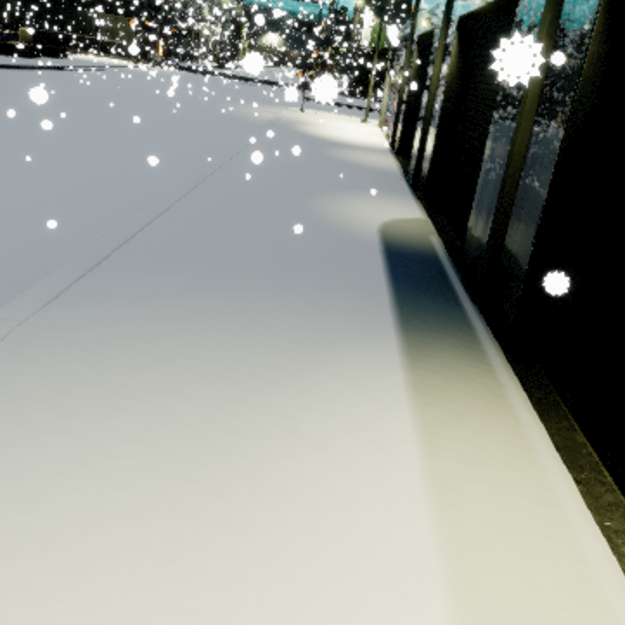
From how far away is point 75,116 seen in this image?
1935 centimetres

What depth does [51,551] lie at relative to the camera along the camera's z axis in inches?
135

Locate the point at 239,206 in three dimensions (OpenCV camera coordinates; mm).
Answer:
(-1360, -2067, 10610)

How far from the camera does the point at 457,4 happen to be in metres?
12.3

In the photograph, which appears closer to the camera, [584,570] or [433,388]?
[584,570]

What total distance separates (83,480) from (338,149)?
17135 millimetres

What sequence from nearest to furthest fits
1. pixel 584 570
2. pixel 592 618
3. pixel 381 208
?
1. pixel 592 618
2. pixel 584 570
3. pixel 381 208

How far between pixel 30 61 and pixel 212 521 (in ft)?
131

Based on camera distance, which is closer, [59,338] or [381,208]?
[59,338]

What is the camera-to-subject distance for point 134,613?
10.4 feet

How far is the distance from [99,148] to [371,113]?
1205 inches

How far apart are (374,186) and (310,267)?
6940 mm

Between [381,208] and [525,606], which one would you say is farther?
[381,208]

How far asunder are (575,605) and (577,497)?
1.01m

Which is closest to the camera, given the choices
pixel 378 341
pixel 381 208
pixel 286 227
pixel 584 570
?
pixel 584 570

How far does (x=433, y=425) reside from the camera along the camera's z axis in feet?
16.2

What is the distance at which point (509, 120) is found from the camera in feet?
22.5

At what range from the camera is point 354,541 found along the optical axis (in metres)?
3.71

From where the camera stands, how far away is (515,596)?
11.3 ft

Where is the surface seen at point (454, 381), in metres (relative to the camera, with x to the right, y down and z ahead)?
(1.46, 0.68, 5.65)

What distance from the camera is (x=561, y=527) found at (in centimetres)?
398

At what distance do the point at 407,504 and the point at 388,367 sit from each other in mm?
1870

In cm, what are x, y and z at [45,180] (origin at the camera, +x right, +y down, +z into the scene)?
(-531, -271, 1141)
